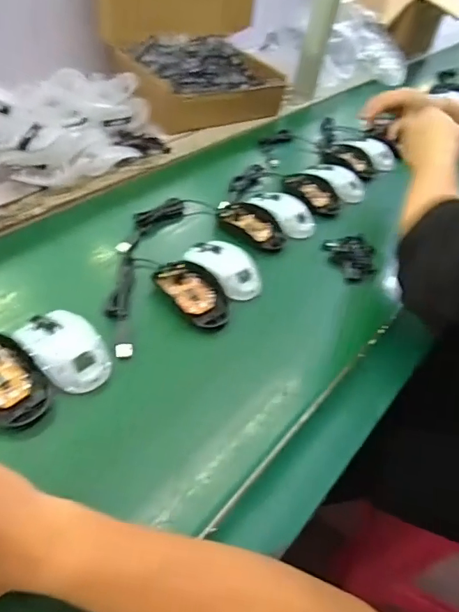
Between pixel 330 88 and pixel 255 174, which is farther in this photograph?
pixel 330 88

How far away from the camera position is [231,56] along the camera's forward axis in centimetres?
94.4

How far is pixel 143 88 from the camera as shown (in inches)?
30.65

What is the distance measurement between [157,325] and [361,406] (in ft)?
0.742

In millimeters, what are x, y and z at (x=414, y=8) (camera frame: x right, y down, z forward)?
(465, -746, 1170)

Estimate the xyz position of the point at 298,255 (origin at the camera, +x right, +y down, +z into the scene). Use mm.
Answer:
(92, -67, 619)

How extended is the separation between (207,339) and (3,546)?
0.943 feet

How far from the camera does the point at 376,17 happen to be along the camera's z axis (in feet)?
3.724

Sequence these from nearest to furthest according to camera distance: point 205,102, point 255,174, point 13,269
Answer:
point 13,269 < point 255,174 < point 205,102

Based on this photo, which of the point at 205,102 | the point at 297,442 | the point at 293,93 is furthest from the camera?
the point at 293,93

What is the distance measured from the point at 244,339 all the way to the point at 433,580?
39.00 inches

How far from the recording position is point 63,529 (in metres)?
0.284

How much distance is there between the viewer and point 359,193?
744mm

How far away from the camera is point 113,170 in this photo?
2.210 ft

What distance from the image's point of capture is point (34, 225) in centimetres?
57.4

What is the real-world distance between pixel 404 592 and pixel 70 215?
960mm

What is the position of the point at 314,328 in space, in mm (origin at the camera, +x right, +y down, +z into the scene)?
(99, 27, 546)

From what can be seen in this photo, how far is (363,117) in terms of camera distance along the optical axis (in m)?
0.895

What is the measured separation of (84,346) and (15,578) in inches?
8.23

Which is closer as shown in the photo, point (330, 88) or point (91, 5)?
point (91, 5)

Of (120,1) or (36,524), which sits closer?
(36,524)

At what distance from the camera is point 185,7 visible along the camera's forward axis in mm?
925

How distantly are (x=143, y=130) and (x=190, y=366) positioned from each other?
480 mm
